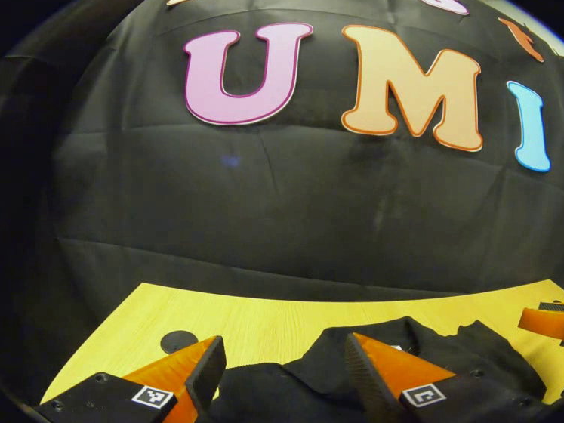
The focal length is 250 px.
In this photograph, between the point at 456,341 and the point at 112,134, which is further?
the point at 112,134

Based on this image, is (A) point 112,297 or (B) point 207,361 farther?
(A) point 112,297

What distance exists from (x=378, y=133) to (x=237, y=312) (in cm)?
43.8

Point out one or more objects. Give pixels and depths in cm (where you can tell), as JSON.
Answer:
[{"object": "yellow wooden table", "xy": [258, 324], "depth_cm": 30.2}, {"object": "black garment", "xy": [288, 414]}]

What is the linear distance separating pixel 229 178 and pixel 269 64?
291 mm

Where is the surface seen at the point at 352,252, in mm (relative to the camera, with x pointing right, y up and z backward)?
(148, -96, -475)

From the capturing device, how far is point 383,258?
469 mm

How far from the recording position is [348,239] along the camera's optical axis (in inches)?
18.54

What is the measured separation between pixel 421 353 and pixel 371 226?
29.8 centimetres

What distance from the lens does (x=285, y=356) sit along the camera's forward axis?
0.797ft

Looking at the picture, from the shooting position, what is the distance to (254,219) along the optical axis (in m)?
0.486

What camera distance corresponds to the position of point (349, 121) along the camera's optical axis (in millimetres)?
417

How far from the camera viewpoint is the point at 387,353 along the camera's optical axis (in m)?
0.095

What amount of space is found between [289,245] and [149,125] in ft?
1.482

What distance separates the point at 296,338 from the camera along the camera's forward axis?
279 mm

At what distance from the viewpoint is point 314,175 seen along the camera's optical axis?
0.454 metres

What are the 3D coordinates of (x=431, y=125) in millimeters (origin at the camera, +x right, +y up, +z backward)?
(302, 206, -393)
